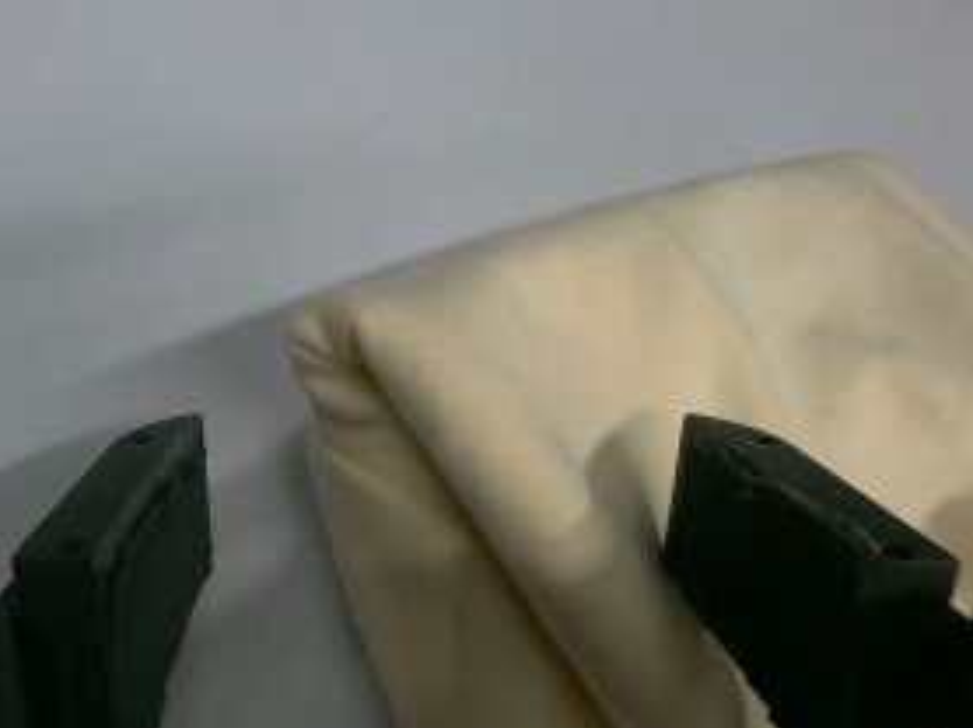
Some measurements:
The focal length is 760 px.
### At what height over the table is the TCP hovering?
18 millimeters

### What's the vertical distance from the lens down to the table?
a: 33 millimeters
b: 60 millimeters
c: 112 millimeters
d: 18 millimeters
c

